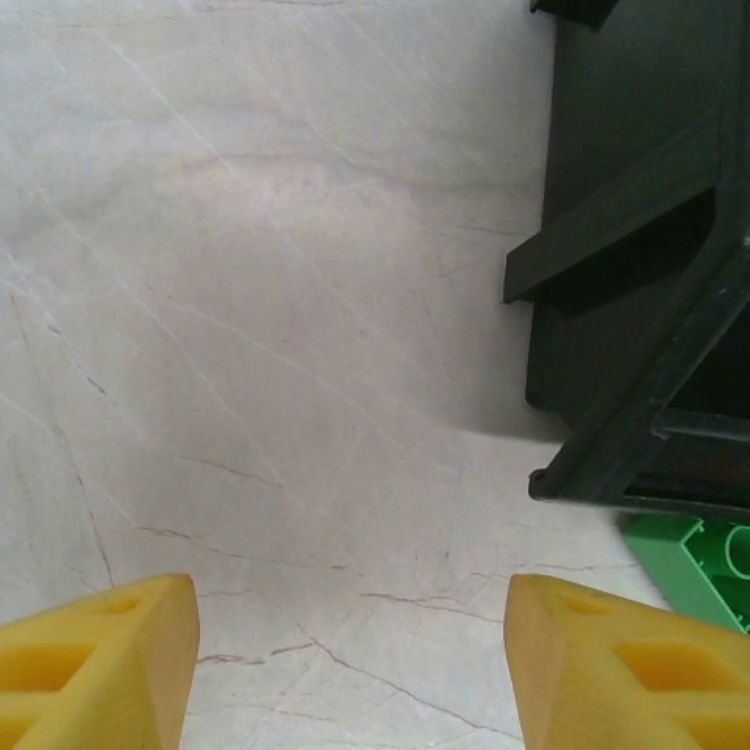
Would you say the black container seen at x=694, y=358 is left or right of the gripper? Right.
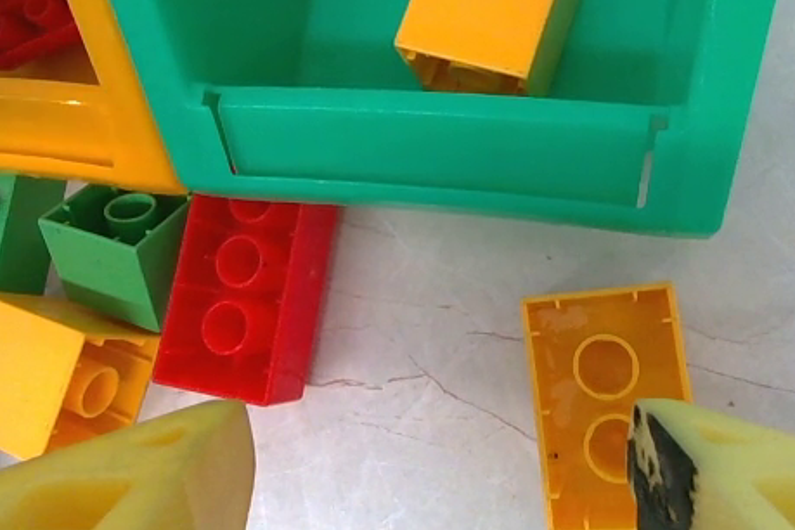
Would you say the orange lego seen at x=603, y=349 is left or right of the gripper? Right.
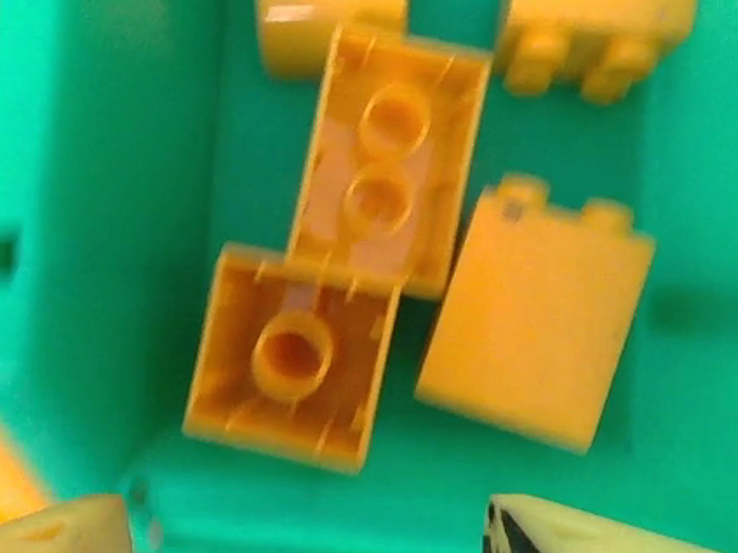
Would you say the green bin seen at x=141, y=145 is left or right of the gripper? Left.
